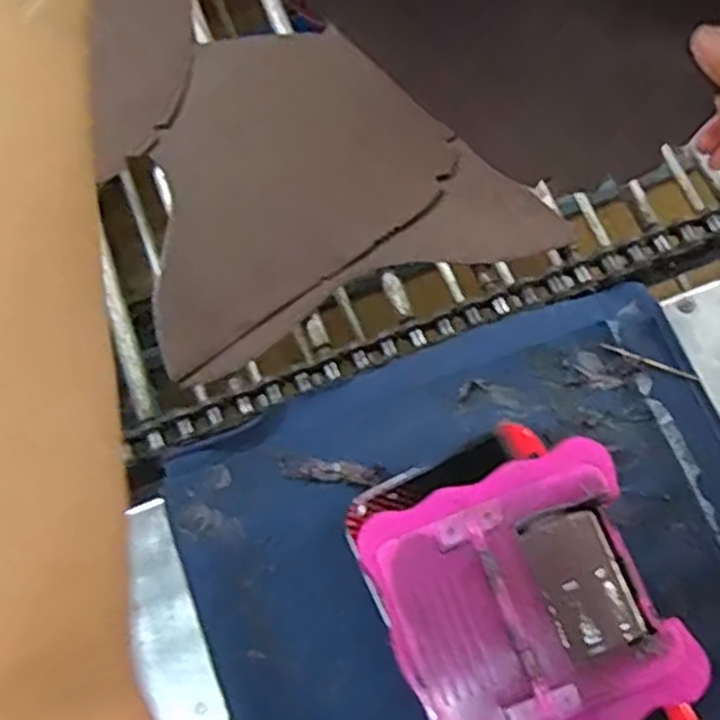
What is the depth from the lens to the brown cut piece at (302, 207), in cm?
53.4
